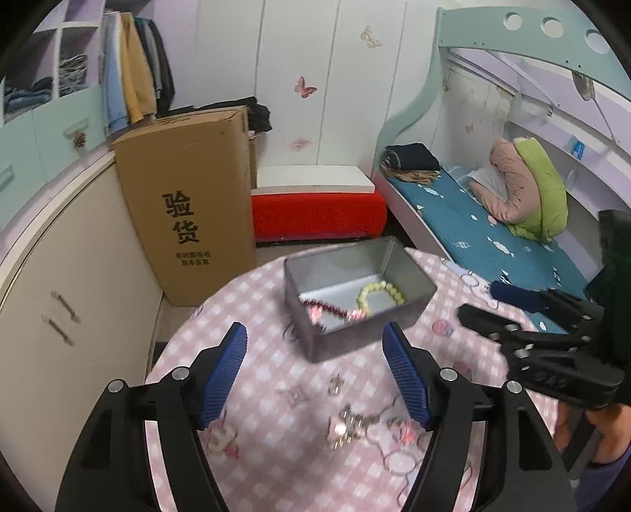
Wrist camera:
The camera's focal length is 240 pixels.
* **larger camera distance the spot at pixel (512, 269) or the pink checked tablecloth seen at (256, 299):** spot at pixel (512, 269)
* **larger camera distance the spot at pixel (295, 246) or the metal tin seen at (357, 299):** spot at pixel (295, 246)
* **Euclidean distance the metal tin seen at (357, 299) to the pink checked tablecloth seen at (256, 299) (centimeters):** 12.7
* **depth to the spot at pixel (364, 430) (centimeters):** 19.0
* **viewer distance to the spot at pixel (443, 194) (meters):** 1.269
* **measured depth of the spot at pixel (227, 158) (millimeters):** 659
